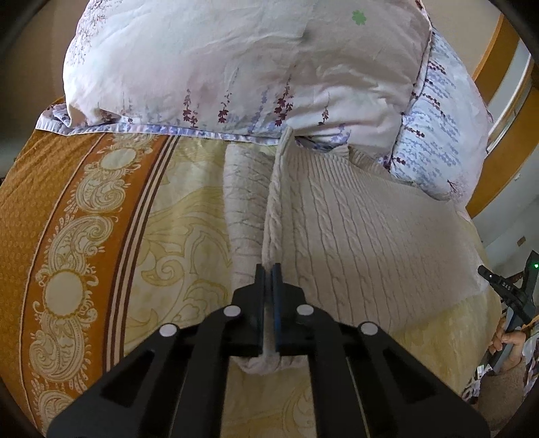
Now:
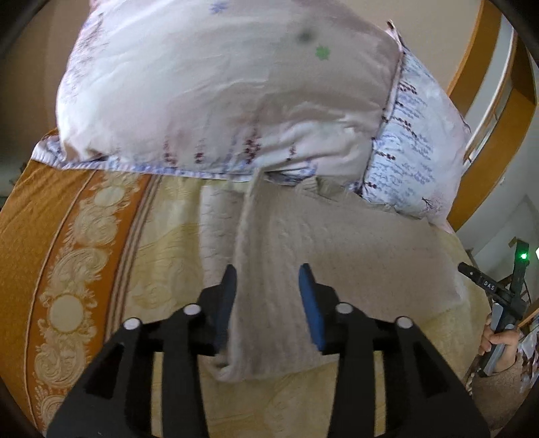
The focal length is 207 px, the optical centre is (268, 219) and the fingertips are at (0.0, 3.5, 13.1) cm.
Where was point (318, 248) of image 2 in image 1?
[354, 217]
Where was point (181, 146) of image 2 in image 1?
[204, 101]
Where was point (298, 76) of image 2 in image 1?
[335, 37]
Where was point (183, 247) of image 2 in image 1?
[204, 212]
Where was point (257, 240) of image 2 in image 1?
[291, 203]
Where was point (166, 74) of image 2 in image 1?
[189, 24]
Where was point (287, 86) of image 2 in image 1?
[323, 46]
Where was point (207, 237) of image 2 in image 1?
[234, 201]
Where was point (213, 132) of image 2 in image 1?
[241, 88]
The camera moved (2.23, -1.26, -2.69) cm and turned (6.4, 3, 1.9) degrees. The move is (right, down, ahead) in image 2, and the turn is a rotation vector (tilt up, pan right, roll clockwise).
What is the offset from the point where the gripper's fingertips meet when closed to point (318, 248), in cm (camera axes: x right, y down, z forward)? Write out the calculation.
In image 1: (354, 217)
Lens distortion: too large to triangulate
Depth ≈ 24.9 cm
Right of the camera ≈ 6.2 cm
Down from the camera ≈ 3.5 cm
From the fingertips = (right, down, depth) − fingertips = (6.2, 3.5, 24.9) − (0.0, 3.5, 13.1) = (6.2, 0.0, 11.8) cm
Would the fingertips close on that exact spot? no
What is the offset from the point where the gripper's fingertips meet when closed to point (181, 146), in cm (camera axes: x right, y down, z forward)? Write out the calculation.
In image 1: (204, 101)
Lens distortion: too large to triangulate
Depth ≈ 21.9 cm
Right of the camera ≈ -10.3 cm
Down from the camera ≈ -8.7 cm
From the fingertips = (right, down, depth) − fingertips = (-10.3, -8.7, 21.9) − (0.0, 3.5, 13.1) = (-10.3, -12.2, 8.8) cm
Would the fingertips close on that exact spot? no
